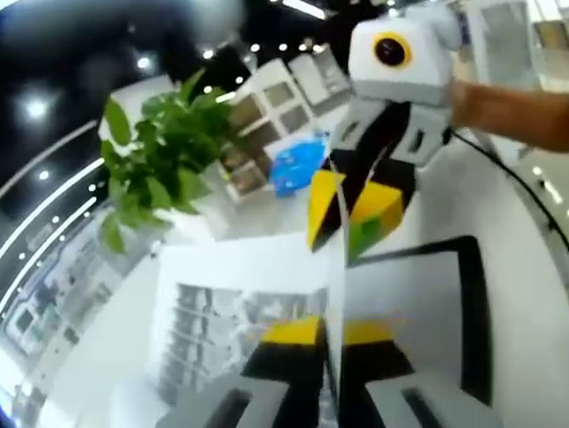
How far does the camera sit from the surface at <195, 26>? Reply in plain English. It's roughly 97.0 inches from the lens.
For this image, determine the depth of the surface at <229, 15>. Reply in plain English. Looks like 101.3 inches.
Tell me which of the surface at <243, 153> and the surface at <193, 188> sits nearer to the lens. Reply in plain English. Closer: the surface at <193, 188>
What depth does the camera see the surface at <195, 132> at? Reply in plain English. 15.5 inches, roughly.
Need to know the nearer one: the surface at <281, 353> or the surface at <234, 212>. Reply in plain English. The surface at <281, 353> is nearer.
